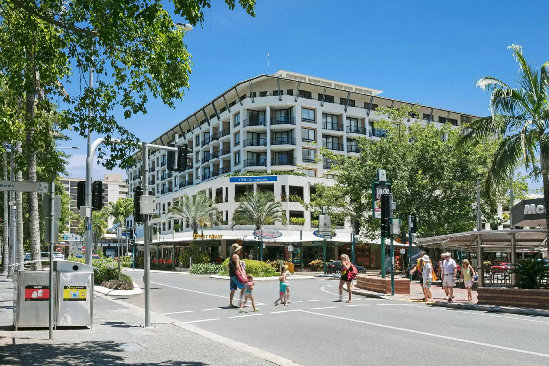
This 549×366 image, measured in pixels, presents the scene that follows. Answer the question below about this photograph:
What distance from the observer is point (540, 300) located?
567 inches

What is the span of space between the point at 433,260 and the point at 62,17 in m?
32.2

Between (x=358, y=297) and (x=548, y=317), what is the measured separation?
297 inches

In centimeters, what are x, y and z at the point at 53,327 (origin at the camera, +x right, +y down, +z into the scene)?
(-444, 290, 1046)

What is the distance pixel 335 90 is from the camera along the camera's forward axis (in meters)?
62.8

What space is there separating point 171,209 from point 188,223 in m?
3.27

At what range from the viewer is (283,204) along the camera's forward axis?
5459 centimetres

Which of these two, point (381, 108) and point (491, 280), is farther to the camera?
point (381, 108)

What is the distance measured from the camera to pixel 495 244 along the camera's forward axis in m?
27.2

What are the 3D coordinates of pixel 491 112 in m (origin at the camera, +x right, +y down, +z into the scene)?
(6.99, -2.27, 16.75)

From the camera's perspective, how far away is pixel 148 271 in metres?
11.6

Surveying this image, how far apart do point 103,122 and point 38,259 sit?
34.6ft

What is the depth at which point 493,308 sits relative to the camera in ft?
49.2

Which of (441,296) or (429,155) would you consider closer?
(441,296)

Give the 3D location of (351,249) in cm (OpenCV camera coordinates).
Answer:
(791, 684, 5347)

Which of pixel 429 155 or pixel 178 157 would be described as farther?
pixel 429 155

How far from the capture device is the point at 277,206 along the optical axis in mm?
50750

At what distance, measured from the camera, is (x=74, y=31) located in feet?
31.1

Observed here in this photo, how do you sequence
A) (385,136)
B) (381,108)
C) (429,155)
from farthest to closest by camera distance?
(385,136), (381,108), (429,155)

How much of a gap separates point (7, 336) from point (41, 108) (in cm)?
439

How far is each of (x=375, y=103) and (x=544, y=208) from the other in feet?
163

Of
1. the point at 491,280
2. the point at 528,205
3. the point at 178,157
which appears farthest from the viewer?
the point at 491,280

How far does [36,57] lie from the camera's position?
31.8 ft
